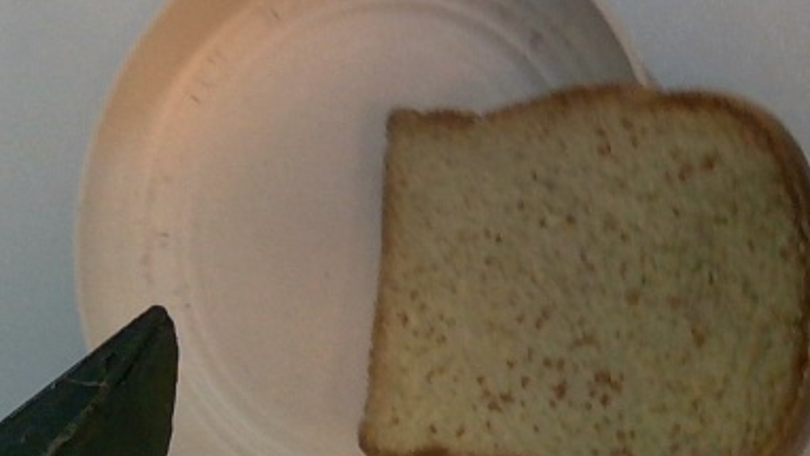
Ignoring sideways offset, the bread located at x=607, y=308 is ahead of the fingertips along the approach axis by 9.9 centimetres.
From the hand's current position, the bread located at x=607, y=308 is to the right.
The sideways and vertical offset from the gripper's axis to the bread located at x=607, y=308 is 3.3 centimetres to the right and 7.8 centimetres down.
